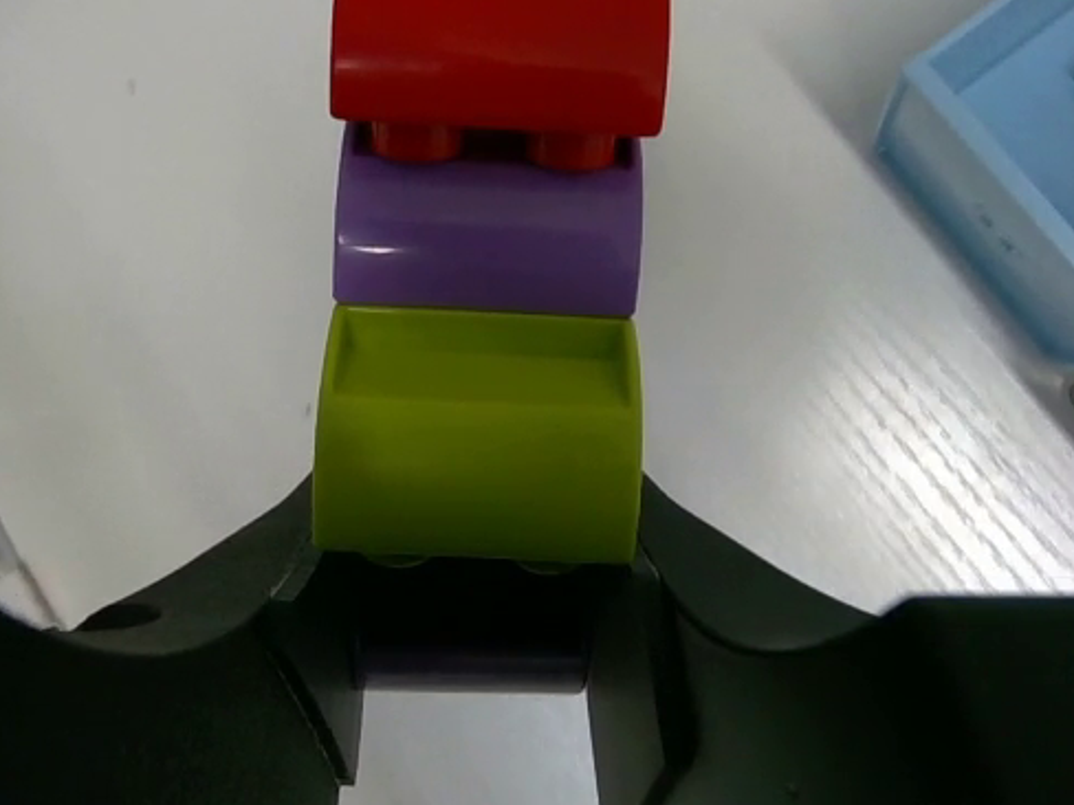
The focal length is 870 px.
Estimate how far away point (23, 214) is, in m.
0.323
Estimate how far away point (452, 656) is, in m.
0.108
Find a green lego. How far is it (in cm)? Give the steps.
Position in the image: (476, 429)
Edge pixels: (317, 429), (638, 441)
Size in the image = √((638 − 317)² + (441 − 429)²) = 321 px
Physical size ≈ 3.3 cm
Depth = focal length × physical size ÷ size in the image = 870 × 3.3 ÷ 321 = 8.9 cm
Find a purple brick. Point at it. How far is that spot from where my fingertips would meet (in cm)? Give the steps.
Where the fingertips would meet: at (472, 451), depth ≈ 14.9 cm
Purple brick: at (480, 236), depth ≈ 9.1 cm
Ahead = object depth − fingertip depth = 9.1 − 14.9 = -5.8 cm
Right of the fingertips ≈ 0.2 cm
Down from the fingertips ≈ -3.1 cm
Distance = √(ahead² + right² + down²) = √((-5.8)² + 0.2² + (-3.1)²) = 6.6 cm
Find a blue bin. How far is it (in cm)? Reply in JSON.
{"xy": [1061, 271], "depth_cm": 16.1}
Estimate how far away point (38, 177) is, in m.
0.321
